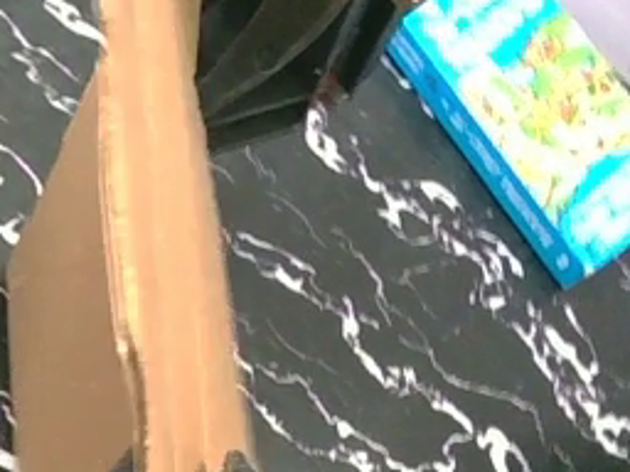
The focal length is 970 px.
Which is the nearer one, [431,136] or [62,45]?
[62,45]

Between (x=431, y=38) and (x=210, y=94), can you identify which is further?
(x=431, y=38)

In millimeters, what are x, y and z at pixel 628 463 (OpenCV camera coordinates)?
(172, 126, 543)

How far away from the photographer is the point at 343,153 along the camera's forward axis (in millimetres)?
546

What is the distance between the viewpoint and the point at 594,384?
559 mm

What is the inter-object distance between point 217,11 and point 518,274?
0.298 meters

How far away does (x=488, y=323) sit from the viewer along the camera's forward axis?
54.0 centimetres

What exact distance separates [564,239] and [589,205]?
34 millimetres

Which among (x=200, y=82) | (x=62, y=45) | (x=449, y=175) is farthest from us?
(x=449, y=175)

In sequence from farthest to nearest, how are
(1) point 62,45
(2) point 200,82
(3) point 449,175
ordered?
(3) point 449,175, (1) point 62,45, (2) point 200,82

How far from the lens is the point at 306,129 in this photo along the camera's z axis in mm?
541

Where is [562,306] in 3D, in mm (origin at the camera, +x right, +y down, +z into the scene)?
(142, 42, 577)

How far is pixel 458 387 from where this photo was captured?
507mm

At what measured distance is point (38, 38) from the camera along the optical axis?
478 mm

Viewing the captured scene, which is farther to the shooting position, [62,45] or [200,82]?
[62,45]

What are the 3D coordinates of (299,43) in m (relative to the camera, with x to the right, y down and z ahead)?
(-0.006, -0.059, 0.310)

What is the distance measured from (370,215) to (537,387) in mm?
130

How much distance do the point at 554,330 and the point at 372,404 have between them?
5.66 inches

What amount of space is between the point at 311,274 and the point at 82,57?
158mm

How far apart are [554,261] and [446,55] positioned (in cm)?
13.7

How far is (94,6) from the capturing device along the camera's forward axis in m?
0.508

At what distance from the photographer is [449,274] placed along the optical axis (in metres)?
0.542

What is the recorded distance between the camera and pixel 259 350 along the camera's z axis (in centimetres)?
45.5
